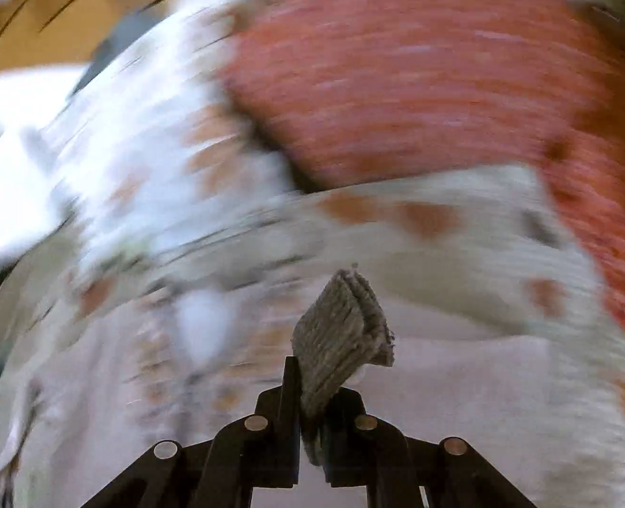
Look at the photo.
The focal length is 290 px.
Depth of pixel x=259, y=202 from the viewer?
45.9 cm
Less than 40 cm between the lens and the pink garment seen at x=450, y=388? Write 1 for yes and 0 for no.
1
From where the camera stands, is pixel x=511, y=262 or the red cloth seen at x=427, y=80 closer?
pixel x=511, y=262
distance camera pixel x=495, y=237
33.2 cm
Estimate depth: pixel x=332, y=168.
47.8 cm
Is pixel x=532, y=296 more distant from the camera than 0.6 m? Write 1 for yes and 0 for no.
0
